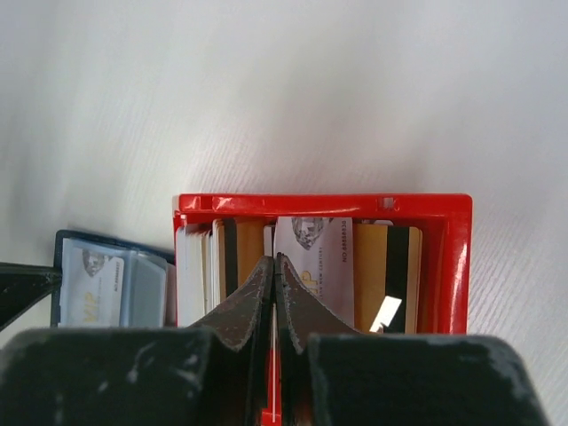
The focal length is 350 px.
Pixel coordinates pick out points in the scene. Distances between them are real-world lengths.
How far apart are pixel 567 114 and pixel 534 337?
0.427ft

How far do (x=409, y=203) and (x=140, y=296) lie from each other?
213 mm

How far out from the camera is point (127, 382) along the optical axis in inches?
1.20

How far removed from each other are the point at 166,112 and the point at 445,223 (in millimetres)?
222

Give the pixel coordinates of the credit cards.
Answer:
[311, 253]

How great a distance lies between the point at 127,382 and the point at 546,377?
25.4 cm

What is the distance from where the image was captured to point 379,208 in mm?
178

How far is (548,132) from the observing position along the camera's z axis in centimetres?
19.8

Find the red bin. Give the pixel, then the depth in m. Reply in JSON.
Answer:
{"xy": [457, 257], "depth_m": 0.165}

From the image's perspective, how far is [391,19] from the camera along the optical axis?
22.1 cm

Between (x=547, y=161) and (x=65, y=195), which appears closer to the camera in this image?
(x=547, y=161)

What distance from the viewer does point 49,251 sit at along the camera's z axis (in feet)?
1.07

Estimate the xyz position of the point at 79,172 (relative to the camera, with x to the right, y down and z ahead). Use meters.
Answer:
(-0.184, -0.039, 0.309)

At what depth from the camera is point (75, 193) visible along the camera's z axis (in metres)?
0.31

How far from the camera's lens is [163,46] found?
0.28 m

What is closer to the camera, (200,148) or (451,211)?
(451,211)

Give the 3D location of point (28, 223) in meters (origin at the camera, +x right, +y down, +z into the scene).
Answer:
(-0.247, 0.007, 0.333)

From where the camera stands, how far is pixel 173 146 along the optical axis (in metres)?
0.28

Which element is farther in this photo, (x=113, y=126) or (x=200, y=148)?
(x=113, y=126)
